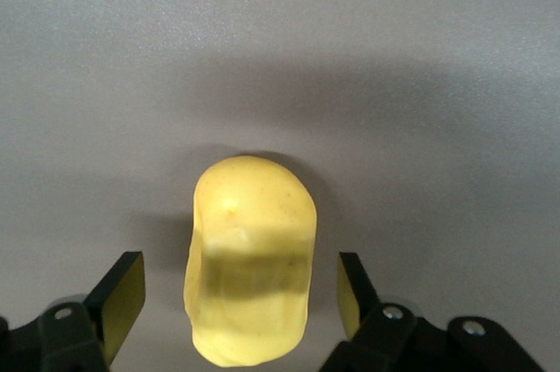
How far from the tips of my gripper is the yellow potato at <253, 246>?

3.7 centimeters

